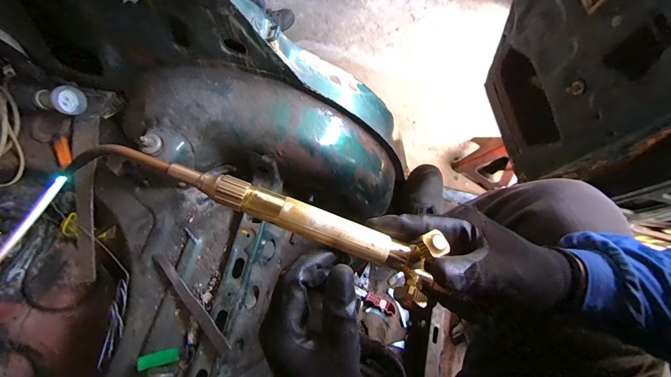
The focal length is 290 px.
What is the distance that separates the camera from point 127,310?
21.88 inches

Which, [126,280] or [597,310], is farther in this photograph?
[126,280]

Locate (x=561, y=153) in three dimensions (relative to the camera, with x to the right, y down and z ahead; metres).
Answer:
(0.575, -0.088, 0.735)

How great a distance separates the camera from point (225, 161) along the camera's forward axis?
0.575 meters

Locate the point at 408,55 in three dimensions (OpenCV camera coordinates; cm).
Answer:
(41.9, -76.3, 165.4)

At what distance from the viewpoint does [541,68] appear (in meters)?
0.743

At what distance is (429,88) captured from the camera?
5.234ft

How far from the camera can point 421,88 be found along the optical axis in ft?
5.243

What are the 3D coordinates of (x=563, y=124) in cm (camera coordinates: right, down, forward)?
(56.0, -15.8, 70.9)

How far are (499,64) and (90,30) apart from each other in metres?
1.030

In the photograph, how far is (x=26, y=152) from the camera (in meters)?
0.616

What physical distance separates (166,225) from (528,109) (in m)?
0.960

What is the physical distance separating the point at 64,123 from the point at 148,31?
1.226ft

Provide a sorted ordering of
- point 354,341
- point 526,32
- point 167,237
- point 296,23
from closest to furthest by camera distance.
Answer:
point 354,341
point 167,237
point 526,32
point 296,23

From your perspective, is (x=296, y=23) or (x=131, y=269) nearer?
(x=131, y=269)

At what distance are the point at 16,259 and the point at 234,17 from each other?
0.797 meters

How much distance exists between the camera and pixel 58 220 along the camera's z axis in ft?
2.295

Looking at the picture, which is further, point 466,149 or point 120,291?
point 466,149

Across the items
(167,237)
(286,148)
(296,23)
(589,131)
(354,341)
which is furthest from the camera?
(296,23)

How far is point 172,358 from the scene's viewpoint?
526 millimetres

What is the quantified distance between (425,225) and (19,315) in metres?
0.920

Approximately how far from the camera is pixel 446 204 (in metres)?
0.879

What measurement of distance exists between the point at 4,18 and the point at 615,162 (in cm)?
128.4
